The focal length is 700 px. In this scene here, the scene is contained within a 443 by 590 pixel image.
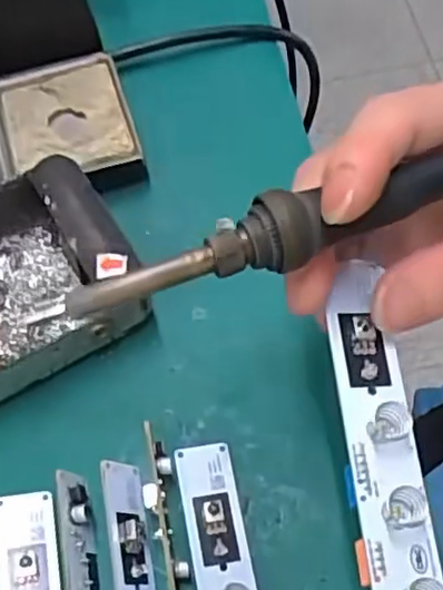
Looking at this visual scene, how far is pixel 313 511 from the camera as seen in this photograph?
0.855ft

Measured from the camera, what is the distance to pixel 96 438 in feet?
0.934

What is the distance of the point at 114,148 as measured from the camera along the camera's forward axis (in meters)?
0.332

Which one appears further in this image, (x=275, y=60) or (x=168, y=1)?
(x=168, y=1)

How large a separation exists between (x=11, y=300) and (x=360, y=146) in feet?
0.570

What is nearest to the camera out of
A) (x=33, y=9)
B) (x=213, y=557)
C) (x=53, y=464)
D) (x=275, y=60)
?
(x=213, y=557)

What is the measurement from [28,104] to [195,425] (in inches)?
7.04

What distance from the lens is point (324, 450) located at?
0.894 ft

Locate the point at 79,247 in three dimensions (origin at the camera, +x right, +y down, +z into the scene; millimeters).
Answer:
(-56, -18, 285)

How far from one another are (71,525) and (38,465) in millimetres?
41

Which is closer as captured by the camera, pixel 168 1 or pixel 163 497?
pixel 163 497

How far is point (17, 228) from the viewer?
1.063 feet

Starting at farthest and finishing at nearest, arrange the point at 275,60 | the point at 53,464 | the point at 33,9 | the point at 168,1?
the point at 168,1 → the point at 275,60 → the point at 33,9 → the point at 53,464

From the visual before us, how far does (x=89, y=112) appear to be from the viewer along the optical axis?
347 millimetres

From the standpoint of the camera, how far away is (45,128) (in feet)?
1.128

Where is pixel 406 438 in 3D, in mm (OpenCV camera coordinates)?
(56, 44, 205)

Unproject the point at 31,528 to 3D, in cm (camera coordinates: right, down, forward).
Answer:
(-7.0, 8.7, 25.3)

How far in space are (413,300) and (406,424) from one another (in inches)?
1.53

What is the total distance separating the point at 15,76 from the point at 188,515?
0.746 feet

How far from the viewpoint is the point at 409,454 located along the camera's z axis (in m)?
0.203

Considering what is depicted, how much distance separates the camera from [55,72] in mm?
354

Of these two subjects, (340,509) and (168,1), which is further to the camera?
(168,1)

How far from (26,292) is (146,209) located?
72 mm
